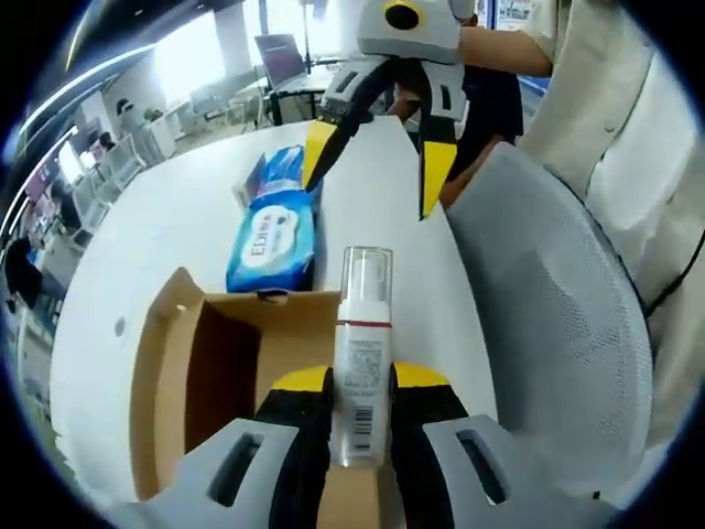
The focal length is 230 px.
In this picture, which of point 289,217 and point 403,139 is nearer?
point 289,217

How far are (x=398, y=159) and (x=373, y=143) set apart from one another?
0.09 metres

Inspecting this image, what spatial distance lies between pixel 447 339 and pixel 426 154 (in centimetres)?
20.2

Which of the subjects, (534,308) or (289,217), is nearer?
(534,308)

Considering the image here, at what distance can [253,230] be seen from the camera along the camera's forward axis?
297mm

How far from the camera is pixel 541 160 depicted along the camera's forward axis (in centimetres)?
21.2

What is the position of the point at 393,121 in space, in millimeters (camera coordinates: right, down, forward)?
(99, -428, 612)

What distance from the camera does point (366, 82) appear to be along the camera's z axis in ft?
0.39

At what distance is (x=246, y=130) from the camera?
7.152 ft

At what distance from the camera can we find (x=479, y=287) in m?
0.33

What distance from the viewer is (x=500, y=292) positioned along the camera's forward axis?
0.28 m

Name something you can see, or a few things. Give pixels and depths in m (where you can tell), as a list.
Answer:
- clear pump bottle [362,363]
- white office table [165,222]: 0.394 m

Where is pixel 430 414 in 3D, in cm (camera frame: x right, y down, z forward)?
(2.3, 5.1, 6.3)

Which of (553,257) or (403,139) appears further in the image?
(403,139)

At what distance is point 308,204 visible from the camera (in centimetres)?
32.6

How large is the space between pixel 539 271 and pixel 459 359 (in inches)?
5.63

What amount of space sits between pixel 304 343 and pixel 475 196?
312 millimetres

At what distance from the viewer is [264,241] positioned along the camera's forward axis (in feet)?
0.93
